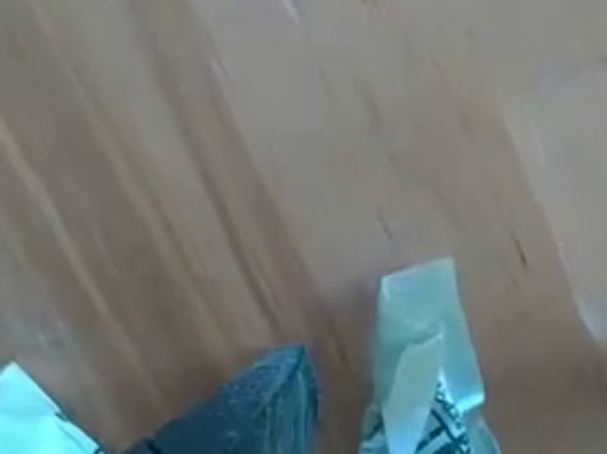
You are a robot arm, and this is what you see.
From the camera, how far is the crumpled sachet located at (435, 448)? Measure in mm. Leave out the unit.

89

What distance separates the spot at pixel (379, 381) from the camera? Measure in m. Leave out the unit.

0.091

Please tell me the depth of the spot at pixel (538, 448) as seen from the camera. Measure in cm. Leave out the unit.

9.3

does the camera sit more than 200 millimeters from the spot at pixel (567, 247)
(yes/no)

no

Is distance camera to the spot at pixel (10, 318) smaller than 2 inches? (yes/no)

no

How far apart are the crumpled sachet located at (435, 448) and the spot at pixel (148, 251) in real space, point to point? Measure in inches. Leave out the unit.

1.7

